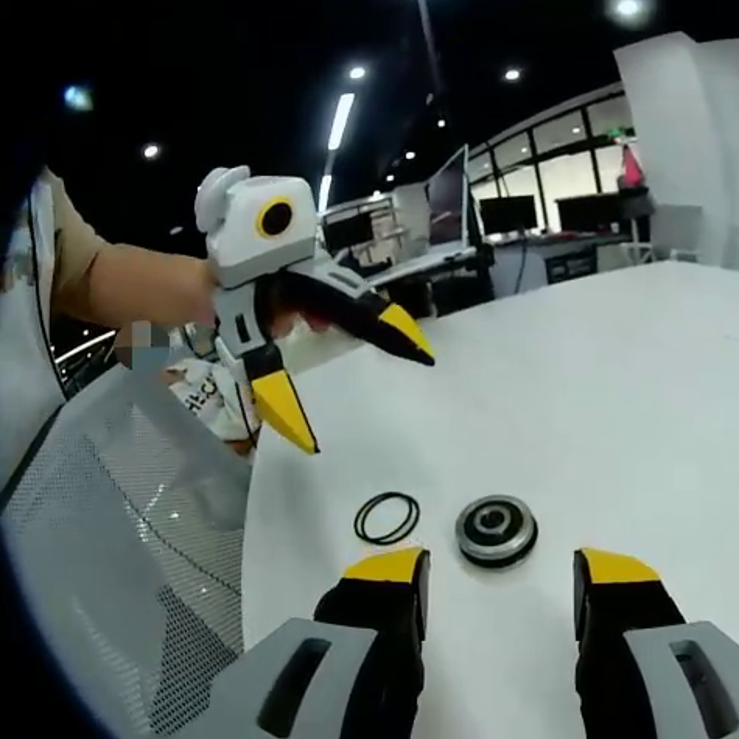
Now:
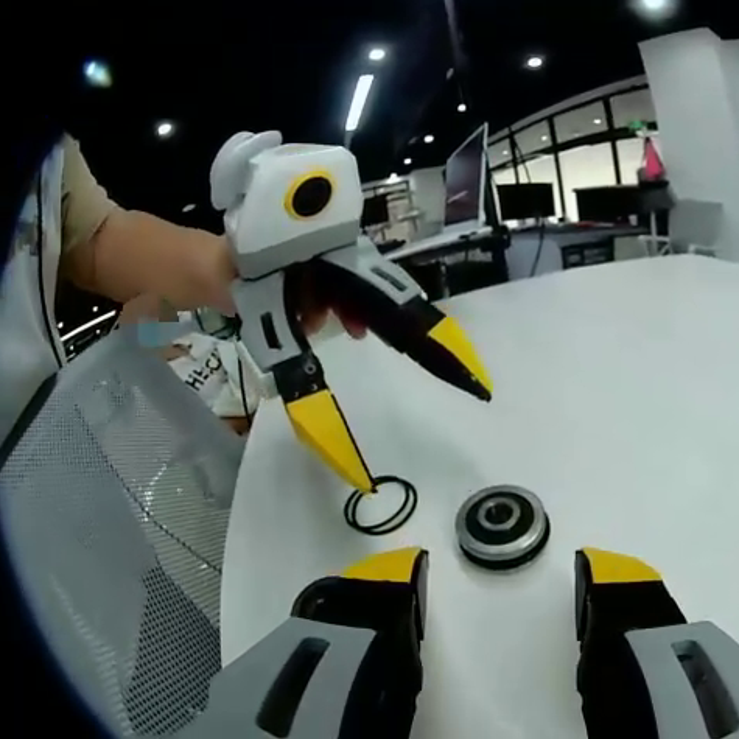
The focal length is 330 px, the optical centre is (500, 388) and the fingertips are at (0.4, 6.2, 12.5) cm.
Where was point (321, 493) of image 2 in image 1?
[330, 511]
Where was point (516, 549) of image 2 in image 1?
[508, 549]
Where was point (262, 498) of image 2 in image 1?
[274, 519]
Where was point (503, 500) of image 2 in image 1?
[496, 508]
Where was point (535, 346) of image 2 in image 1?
[521, 362]
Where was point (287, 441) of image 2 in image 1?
[291, 458]
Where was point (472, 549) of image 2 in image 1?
[470, 551]
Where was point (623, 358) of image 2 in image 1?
[604, 371]
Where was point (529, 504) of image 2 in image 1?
[518, 511]
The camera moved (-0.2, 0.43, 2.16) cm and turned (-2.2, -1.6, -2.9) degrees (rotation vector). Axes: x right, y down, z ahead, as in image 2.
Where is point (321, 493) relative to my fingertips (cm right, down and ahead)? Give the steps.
In image 1: (330, 511)
Lens distortion: too large to triangulate
Depth ~ 19.0 cm
Right of the camera ~ -12.0 cm
Down from the camera ~ 7.0 cm
From the fingertips = (right, down, depth) - fingertips = (-12.0, 7.0, 19.0) - (0.4, 6.2, 12.5) = (-12.4, 0.8, 6.5) cm
Would closing now pinch that exact spot? no
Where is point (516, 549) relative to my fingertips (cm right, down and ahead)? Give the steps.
In image 1: (508, 549)
Lens distortion: too large to triangulate
Depth ~ 12.8 cm
Right of the camera ~ 0.7 cm
Down from the camera ~ 6.8 cm
From the fingertips = (right, down, depth) - fingertips = (0.7, 6.8, 12.8) - (0.4, 6.2, 12.5) = (0.3, 0.6, 0.3) cm
Would closing now pinch that exact spot? yes
